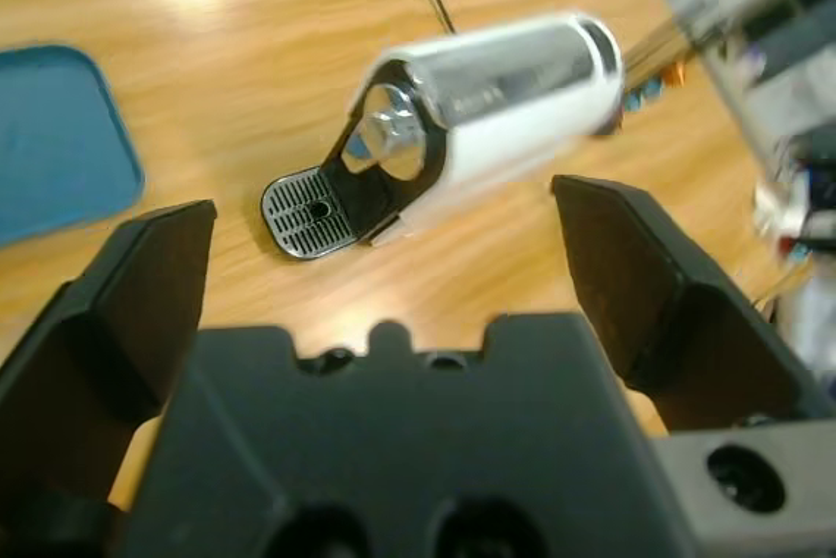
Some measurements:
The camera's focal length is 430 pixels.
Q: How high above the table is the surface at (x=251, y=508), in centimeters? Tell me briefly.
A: The surface at (x=251, y=508) is 36.1 cm above the table.
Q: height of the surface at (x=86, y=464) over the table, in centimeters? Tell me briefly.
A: Relative to the table, the height of the surface at (x=86, y=464) is 31.4 cm.
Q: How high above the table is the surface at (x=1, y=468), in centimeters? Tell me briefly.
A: The surface at (x=1, y=468) is 33.1 cm above the table.
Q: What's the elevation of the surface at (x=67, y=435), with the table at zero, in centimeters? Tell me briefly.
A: Relative to the table, the height of the surface at (x=67, y=435) is 31.9 cm.
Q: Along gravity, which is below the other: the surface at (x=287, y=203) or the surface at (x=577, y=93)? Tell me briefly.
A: Of the surface at (x=287, y=203) and the surface at (x=577, y=93), the surface at (x=287, y=203) is lower.
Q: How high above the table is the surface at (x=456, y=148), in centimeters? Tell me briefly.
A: The surface at (x=456, y=148) is 20.7 cm above the table.
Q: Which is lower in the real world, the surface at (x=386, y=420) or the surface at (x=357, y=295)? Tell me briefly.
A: The one that's lower is the surface at (x=357, y=295).
